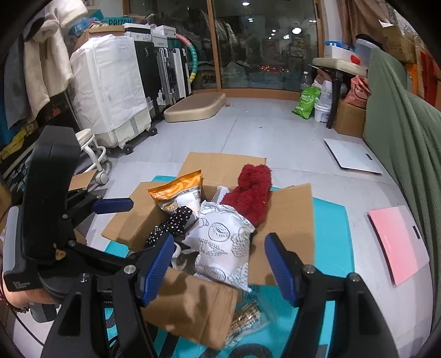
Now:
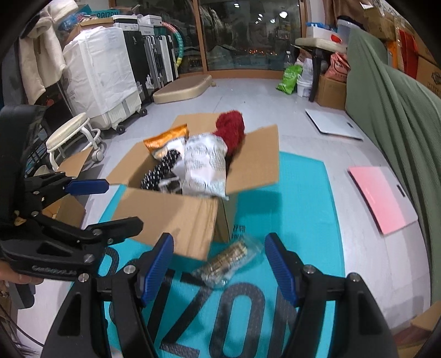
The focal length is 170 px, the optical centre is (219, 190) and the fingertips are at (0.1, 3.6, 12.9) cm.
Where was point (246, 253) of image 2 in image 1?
[259, 317]
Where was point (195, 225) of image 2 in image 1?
[211, 316]
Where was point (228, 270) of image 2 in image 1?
[239, 333]
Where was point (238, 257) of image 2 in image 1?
[250, 321]
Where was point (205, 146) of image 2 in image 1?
[227, 229]
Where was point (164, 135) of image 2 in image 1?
[173, 184]
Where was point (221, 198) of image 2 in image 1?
[243, 290]
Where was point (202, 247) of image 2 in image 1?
[218, 340]
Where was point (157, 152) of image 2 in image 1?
[165, 204]
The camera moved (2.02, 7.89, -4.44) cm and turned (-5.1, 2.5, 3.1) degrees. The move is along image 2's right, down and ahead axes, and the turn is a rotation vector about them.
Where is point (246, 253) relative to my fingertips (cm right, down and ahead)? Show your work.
Same point in image 1: (259, 317)
Lens distortion: too large to triangulate
Estimated depth ≈ 28.6 cm
Right of the camera ≈ 4.9 cm
Down from the camera ≈ 11.2 cm
From the fingertips = (right, down, depth) - fingertips = (4.9, 11.2, 28.6) - (0.1, 3.6, 12.9) = (4.8, 7.6, 15.7) cm
Between the fingers? no
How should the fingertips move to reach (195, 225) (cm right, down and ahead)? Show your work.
Same point in image 1: (211, 316)
Lens distortion: too large to triangulate
Estimated depth ≈ 20.0 cm
Right of the camera ≈ -2.8 cm
Down from the camera ≈ 4.3 cm
From the fingertips = (right, down, depth) - fingertips = (-2.8, 4.3, 20.0) - (0.1, 3.6, 12.9) = (-2.9, 0.7, 7.1) cm
Between the fingers? no
